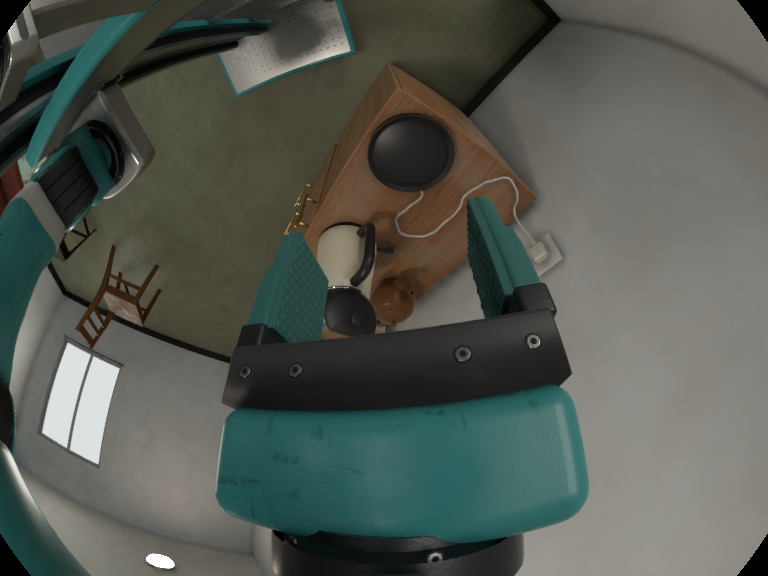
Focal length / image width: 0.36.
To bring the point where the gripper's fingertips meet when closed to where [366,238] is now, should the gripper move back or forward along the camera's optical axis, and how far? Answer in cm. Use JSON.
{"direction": "forward", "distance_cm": 45.2}

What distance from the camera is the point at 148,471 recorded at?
1880 millimetres

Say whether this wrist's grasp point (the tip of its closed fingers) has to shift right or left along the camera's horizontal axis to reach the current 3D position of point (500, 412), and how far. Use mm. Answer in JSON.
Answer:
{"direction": "right", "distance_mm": 22}

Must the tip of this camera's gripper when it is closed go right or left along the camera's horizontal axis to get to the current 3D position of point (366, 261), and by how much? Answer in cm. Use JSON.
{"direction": "left", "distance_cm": 3.7}

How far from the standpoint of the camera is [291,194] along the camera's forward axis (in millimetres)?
1478

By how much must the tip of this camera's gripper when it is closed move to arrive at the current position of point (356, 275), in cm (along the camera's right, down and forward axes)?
(-5.9, -0.4, 42.9)

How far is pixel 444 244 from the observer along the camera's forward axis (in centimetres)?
74.4

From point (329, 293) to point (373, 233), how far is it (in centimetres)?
20.6

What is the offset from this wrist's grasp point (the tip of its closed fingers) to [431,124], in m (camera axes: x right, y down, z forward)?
(0.090, -0.298, 0.336)

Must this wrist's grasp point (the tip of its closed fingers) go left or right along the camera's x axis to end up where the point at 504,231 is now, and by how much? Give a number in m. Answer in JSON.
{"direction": "right", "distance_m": 0.041}

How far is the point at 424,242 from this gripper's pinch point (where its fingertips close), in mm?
627

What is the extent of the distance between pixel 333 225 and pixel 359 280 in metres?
0.195

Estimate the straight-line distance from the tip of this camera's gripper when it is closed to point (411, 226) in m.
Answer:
0.584

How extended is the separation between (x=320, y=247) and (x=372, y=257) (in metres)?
0.180

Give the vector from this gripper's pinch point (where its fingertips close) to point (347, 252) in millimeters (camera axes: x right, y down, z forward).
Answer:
(-86, -60, 489)

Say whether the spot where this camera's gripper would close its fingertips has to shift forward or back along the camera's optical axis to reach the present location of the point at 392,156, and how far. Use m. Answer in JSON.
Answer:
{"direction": "forward", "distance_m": 0.392}

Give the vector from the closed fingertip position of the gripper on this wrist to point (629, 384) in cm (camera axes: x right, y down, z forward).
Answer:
(41.4, 18.5, 18.3)

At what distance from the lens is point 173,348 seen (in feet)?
9.607

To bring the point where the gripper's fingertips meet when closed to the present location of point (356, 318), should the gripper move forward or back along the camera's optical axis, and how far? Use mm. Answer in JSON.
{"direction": "forward", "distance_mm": 384}

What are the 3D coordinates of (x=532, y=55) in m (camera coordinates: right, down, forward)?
(0.624, -0.977, 0.737)
